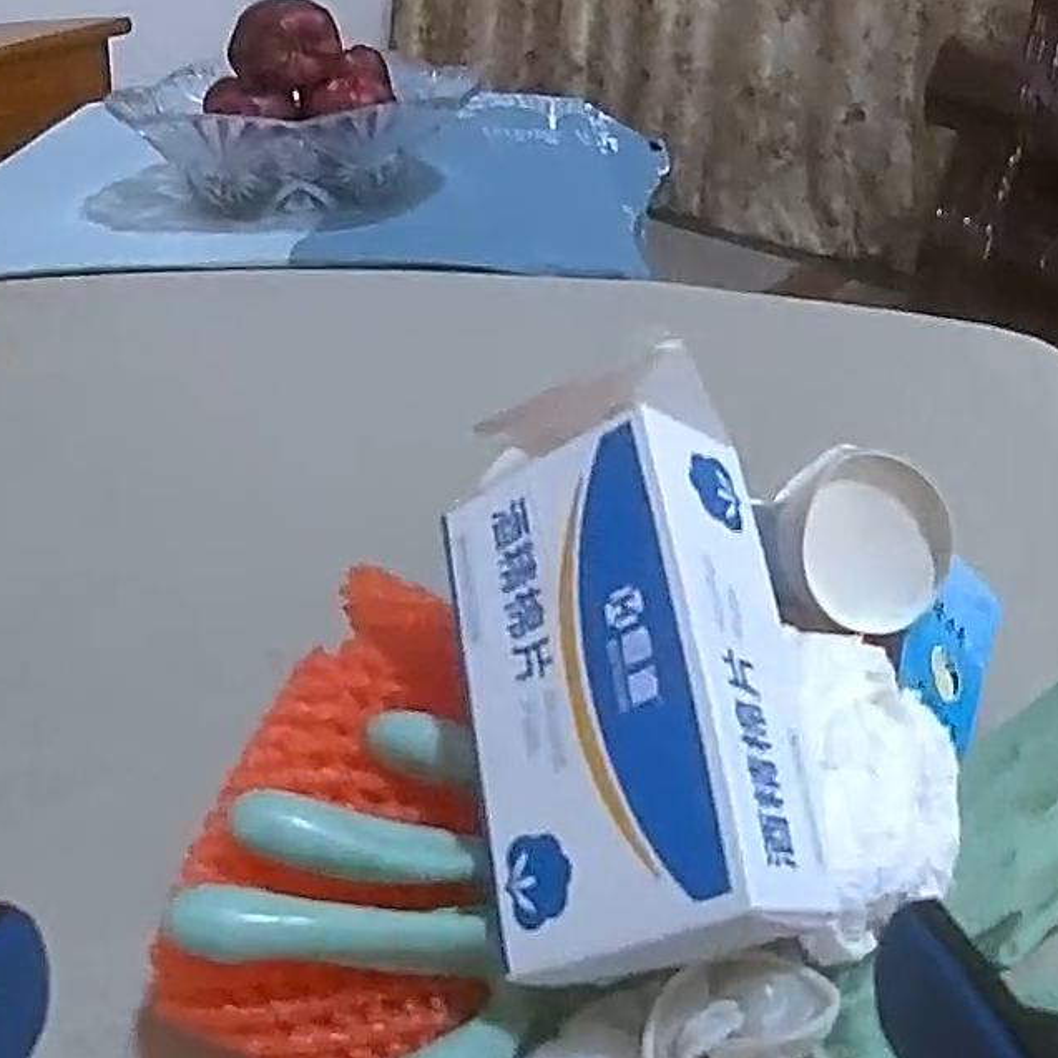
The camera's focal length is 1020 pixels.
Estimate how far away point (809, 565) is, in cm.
27.1
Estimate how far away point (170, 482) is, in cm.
40.8
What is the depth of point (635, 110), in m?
2.181
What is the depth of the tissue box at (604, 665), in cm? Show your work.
True size ≈ 6.5 cm
Endpoints: (468, 690), (787, 634)
Size in pixels = √((787 − 468)² + (690 − 634)²) = 324 px
Distance from the camera = focal length × true size / size in pixels = 1020 × 6.5 / 324 = 20.5 cm
